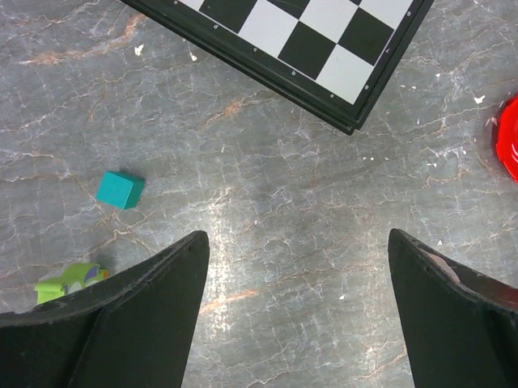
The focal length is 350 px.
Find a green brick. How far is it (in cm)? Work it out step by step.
Location: (121, 187)
Edges: (114, 205), (126, 173)
Size in the image = sqrt((126 - 114)**2 + (205 - 173)**2) = 34 px
Real size ~ 2.8 cm
Distance = focal length * real size / size in the image = 350 * 2.8 / 34 = 28.8 cm
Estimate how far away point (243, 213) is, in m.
0.318
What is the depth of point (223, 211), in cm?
31.7
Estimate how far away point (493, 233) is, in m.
0.336
